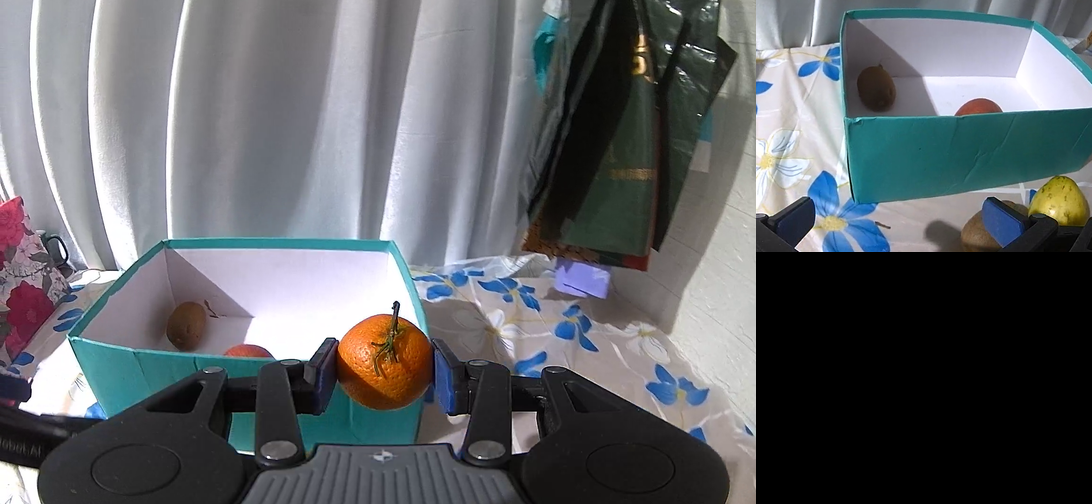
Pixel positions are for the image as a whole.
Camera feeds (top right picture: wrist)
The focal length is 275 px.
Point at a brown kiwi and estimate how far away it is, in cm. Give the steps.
Position in the image: (877, 89)
Edge pixels: (858, 95), (894, 84)
Size in the image = sqrt((894 - 858)^2 + (95 - 84)^2) = 38 px
Physical size: about 4.8 cm
Depth = focal length * physical size / size in the image = 275 * 4.8 / 38 = 34.7 cm
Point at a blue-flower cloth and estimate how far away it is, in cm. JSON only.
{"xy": [769, 130], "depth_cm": 30.9}
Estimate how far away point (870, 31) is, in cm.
33.9
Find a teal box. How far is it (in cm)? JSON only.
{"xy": [970, 156], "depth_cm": 22.0}
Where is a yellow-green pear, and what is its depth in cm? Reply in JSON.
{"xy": [1058, 199], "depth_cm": 20.3}
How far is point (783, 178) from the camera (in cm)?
26.4
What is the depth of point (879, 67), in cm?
36.1
